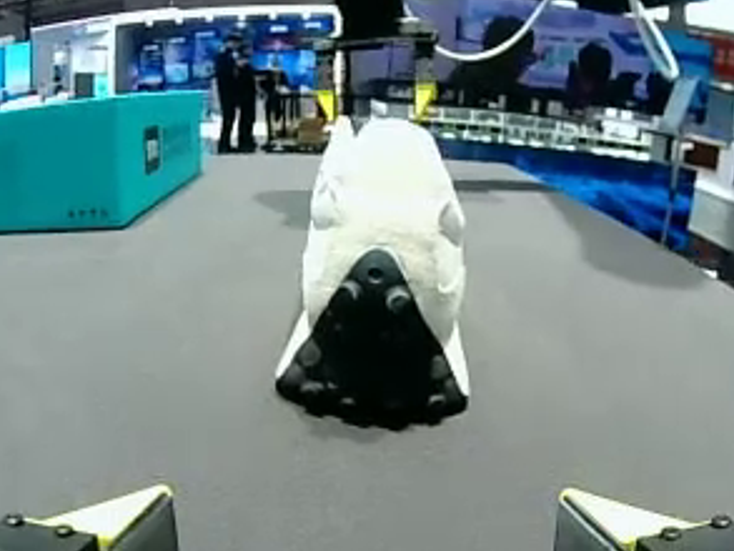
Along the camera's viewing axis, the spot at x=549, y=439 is 21.8 centimetres out.
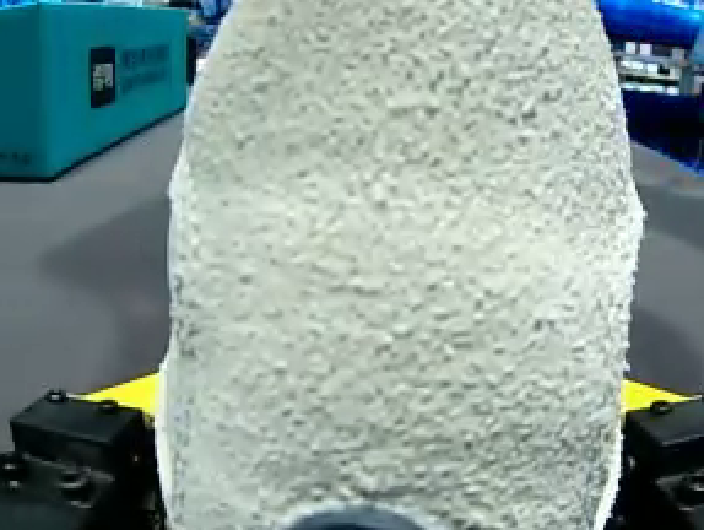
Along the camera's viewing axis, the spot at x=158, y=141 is 50.1 centimetres out.
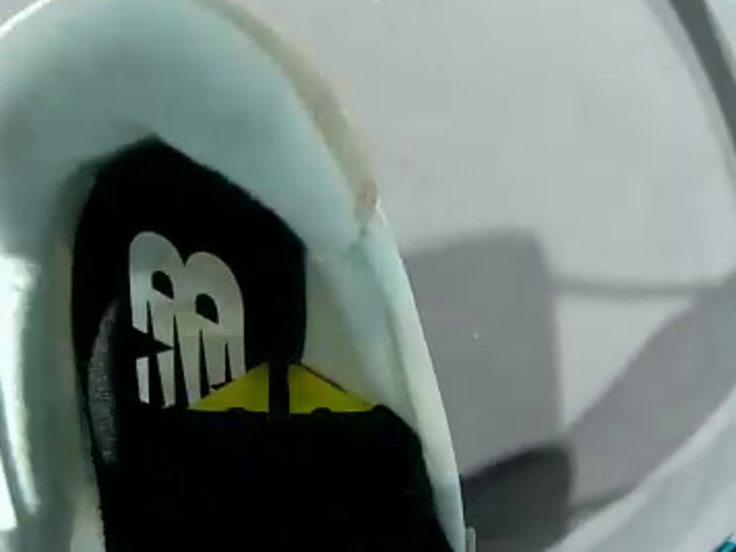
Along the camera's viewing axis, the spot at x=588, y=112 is 18.8 centimetres out.
